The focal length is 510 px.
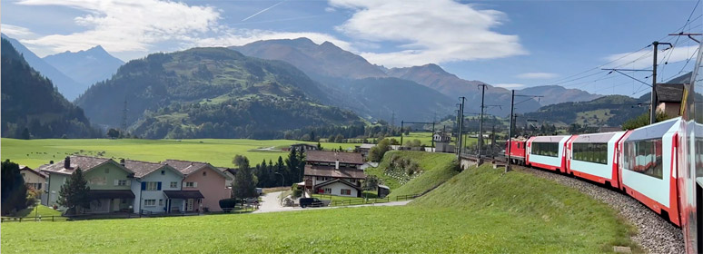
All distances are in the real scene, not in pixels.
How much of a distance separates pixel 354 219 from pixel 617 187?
14919mm

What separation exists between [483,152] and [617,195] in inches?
1946

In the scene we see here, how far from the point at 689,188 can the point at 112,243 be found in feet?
79.3

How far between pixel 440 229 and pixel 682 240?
10654 mm

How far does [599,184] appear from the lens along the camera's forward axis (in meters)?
31.5

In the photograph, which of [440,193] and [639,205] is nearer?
[639,205]

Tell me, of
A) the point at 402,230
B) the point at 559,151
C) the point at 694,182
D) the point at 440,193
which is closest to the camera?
the point at 694,182

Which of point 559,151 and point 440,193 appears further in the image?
point 440,193

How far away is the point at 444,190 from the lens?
48.3 m

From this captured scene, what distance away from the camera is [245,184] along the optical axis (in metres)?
77.8

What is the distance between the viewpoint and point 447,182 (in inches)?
2072

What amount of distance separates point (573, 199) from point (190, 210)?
56.9 metres

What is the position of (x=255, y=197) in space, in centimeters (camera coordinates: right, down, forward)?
(-1510, 1109, 7994)

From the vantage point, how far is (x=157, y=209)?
2687 inches

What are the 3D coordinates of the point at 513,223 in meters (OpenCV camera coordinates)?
(7.86, 4.69, 24.59)

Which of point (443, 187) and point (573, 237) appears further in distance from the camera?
point (443, 187)

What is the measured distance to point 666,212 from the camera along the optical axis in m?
17.3

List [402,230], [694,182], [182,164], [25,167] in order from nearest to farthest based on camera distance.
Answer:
[694,182], [402,230], [25,167], [182,164]

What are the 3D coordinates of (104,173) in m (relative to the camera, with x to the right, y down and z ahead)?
(-31.77, 6.03, 65.38)

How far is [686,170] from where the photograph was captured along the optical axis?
232 inches

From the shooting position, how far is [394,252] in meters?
17.2

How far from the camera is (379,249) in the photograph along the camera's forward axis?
17.7m

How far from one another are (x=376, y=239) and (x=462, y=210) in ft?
52.9
